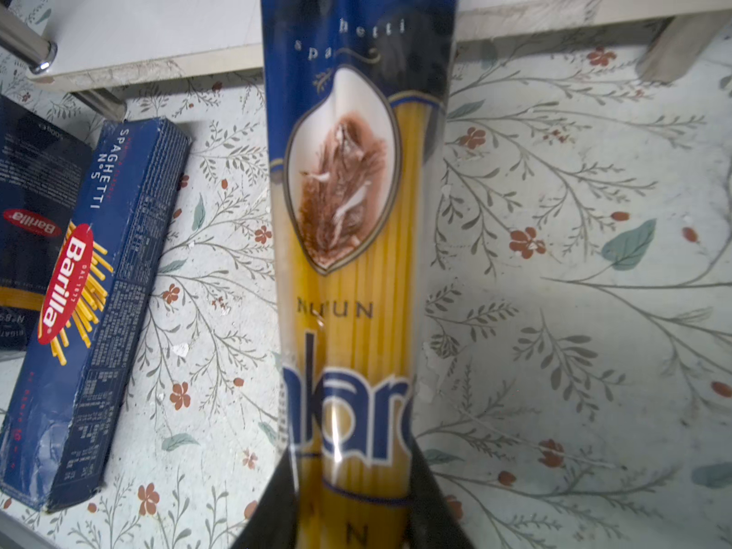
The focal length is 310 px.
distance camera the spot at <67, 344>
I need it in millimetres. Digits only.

202

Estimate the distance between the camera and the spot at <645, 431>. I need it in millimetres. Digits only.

152

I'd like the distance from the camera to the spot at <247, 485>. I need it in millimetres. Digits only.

191

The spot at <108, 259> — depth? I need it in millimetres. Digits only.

218

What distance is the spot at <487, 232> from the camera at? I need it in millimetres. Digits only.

191

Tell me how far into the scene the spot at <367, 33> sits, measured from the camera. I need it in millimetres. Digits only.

64

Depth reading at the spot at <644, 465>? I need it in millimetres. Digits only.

150

